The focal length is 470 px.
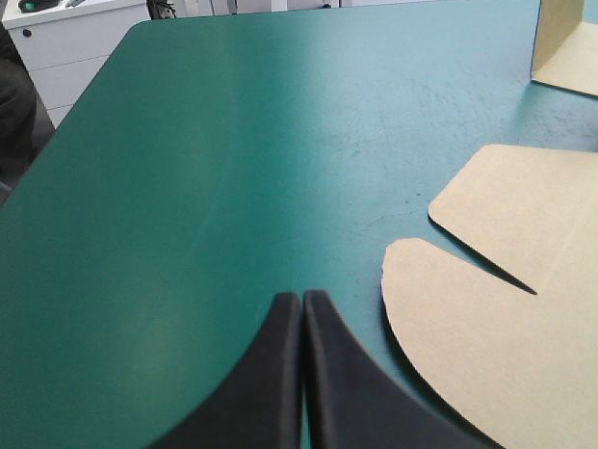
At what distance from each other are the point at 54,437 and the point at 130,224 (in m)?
0.17

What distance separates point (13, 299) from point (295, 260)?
0.21m

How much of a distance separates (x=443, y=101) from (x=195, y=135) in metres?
0.27

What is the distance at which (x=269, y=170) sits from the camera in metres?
0.44

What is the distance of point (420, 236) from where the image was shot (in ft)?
1.21

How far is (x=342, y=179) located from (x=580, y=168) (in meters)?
0.20

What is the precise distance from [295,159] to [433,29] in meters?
0.33

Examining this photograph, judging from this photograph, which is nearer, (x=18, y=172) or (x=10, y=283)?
(x=10, y=283)

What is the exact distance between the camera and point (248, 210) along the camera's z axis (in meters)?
0.41

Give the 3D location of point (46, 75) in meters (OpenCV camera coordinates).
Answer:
(-0.819, -0.485, 1.536)

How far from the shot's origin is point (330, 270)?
13.87 inches

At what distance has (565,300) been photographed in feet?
1.05

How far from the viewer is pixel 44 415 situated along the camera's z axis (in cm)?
29.0

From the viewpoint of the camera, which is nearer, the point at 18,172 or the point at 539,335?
the point at 539,335

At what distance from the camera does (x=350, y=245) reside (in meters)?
0.37

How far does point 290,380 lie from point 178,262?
30.2 cm

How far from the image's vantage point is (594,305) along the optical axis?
1.035ft

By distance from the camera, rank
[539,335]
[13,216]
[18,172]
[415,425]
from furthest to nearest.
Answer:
1. [18,172]
2. [13,216]
3. [539,335]
4. [415,425]

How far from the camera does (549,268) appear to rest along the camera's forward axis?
33.9 cm

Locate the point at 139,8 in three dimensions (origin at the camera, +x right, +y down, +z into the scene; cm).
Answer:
(-51.3, -69.6, 150.8)

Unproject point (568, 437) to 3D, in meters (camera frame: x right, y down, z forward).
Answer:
(0.142, 0.112, 0.259)

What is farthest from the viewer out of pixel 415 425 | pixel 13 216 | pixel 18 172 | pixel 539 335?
pixel 18 172
